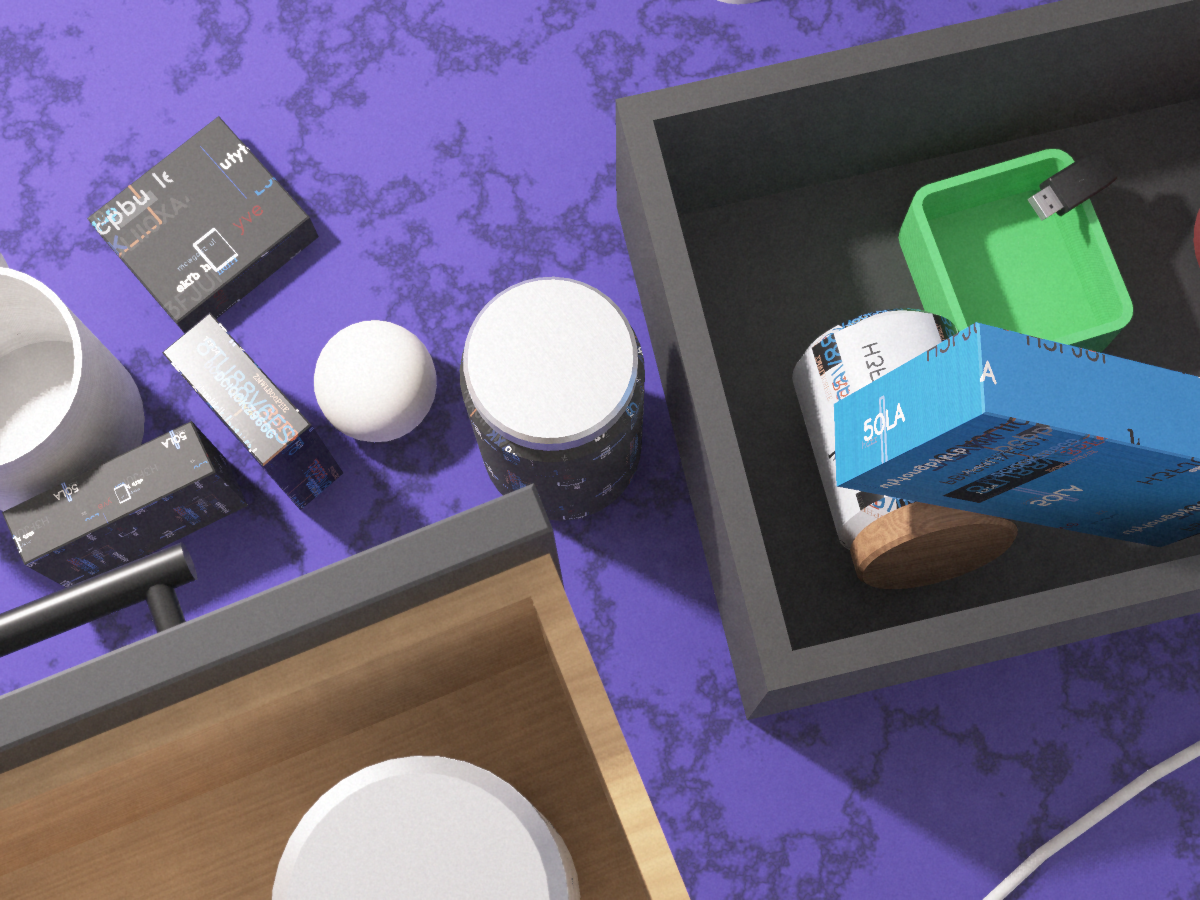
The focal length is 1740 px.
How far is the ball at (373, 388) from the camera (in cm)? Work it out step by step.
Physical span ≈ 5.5 cm
Endpoints: (363, 440), (387, 322)
Span in the image = √((387 - 363)² + (440 - 322)²) = 120 px
Distance from the camera = focal length × physical span / span in the image = 1740 × 5.5 / 120 = 79.8 cm
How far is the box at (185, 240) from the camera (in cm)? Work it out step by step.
Physical span ≈ 8.1 cm
Endpoints: (138, 279), (270, 173)
Span in the image = √((270 - 138)² + (279 - 173)²) = 169 px
Distance from the camera = focal length × physical span / span in the image = 1740 × 8.1 / 169 = 83.4 cm
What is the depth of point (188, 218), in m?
0.83
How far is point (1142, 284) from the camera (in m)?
0.84
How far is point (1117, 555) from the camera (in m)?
0.81
